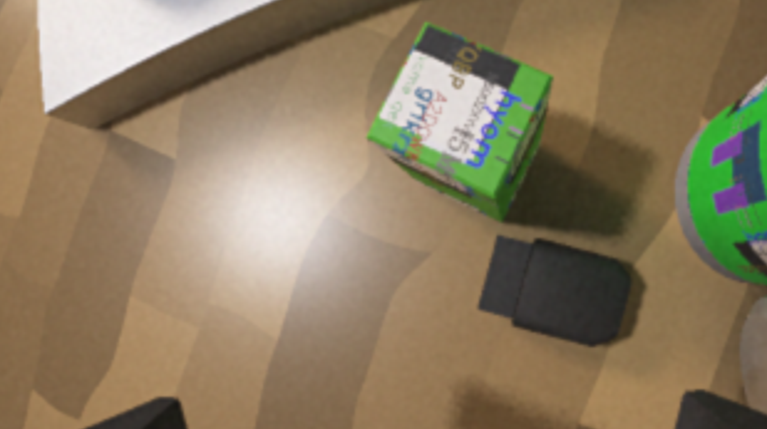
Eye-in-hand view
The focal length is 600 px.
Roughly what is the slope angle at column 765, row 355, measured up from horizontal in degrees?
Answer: 90°
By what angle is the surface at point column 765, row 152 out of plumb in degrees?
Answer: 0°
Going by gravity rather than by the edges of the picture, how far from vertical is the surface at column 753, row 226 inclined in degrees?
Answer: 0°
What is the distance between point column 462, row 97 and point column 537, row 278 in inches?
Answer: 3 inches
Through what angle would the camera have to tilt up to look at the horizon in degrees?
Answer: 77°
